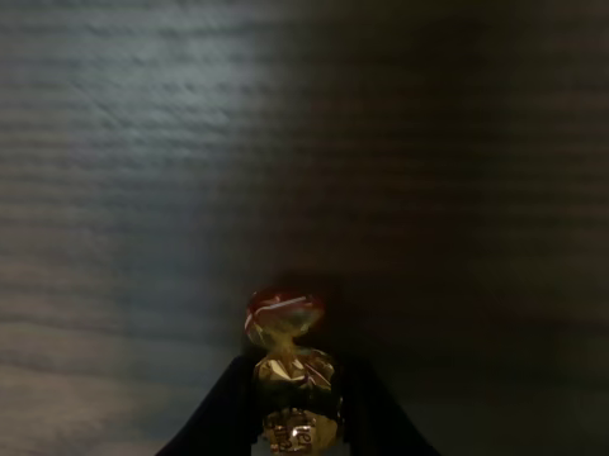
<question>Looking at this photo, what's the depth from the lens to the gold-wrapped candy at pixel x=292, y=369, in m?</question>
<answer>0.081 m.</answer>
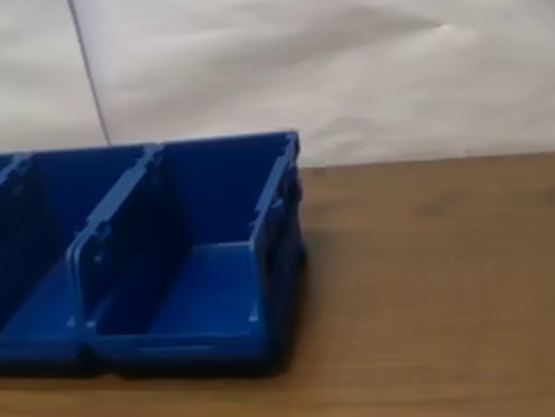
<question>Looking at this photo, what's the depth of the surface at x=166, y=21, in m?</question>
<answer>0.589 m.</answer>
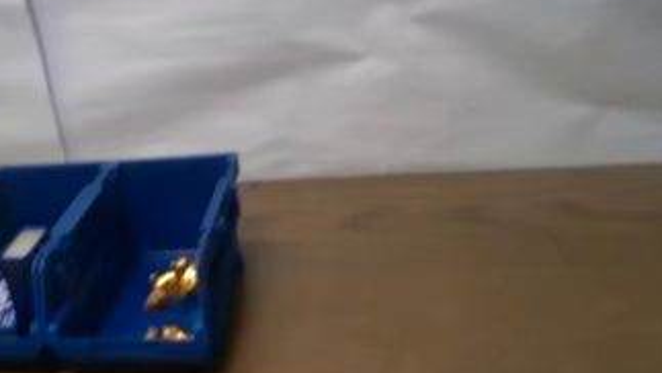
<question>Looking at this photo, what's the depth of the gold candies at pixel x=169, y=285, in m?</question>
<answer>0.453 m.</answer>
